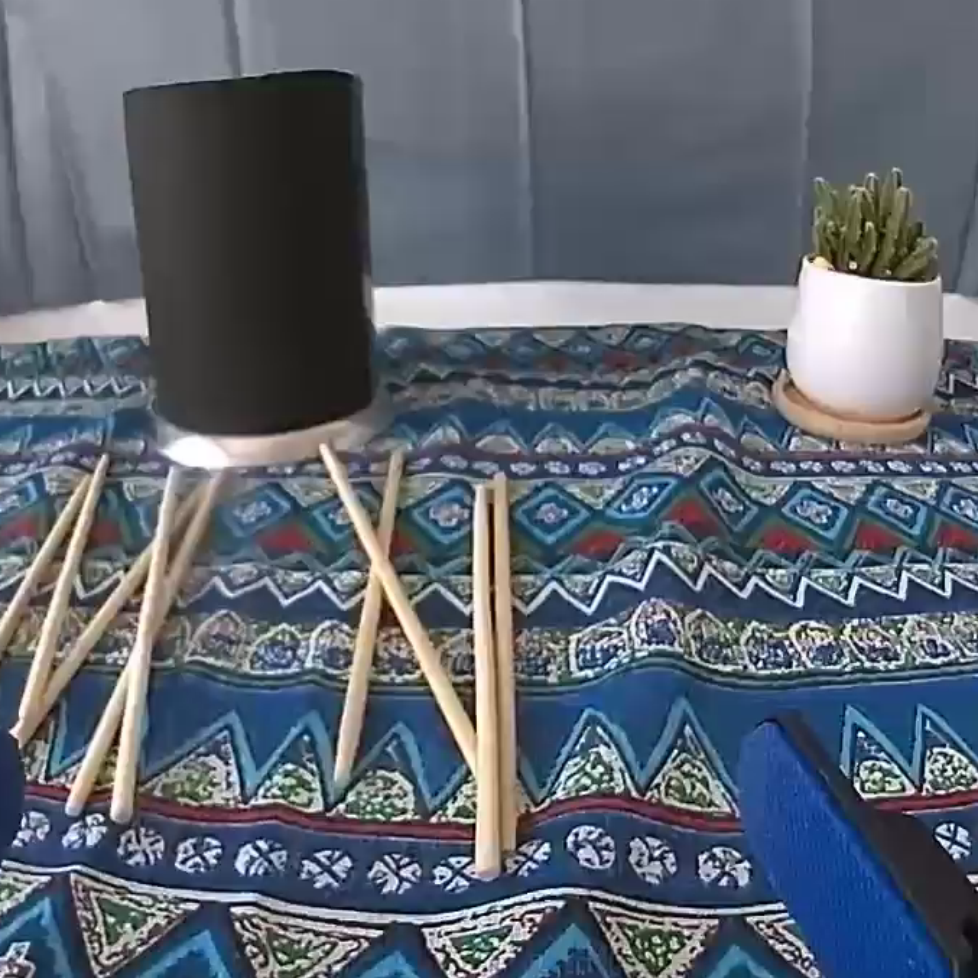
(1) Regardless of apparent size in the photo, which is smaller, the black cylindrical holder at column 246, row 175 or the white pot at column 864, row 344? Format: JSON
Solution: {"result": "white pot"}
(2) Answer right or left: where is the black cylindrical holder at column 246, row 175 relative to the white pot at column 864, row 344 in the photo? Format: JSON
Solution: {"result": "left"}
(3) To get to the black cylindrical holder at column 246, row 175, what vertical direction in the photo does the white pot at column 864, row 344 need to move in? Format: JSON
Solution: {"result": "up"}
